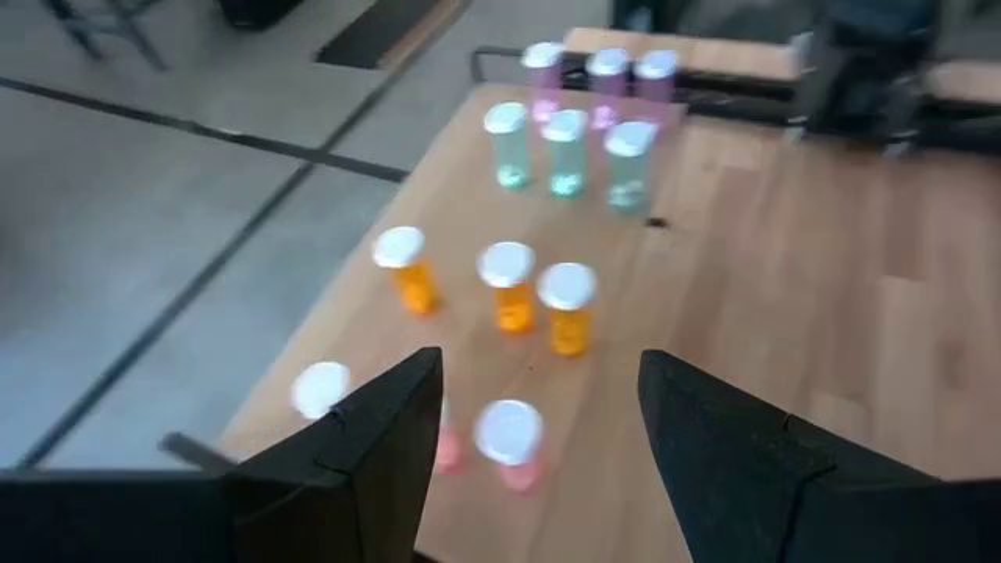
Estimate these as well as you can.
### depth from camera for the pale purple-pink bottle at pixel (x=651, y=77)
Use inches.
17.0 inches

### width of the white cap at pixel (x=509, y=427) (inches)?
1.1 inches

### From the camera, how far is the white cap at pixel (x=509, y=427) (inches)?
8.7 inches

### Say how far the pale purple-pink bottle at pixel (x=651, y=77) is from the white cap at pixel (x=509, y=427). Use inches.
13.5 inches

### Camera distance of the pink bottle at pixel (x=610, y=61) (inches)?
15.3 inches

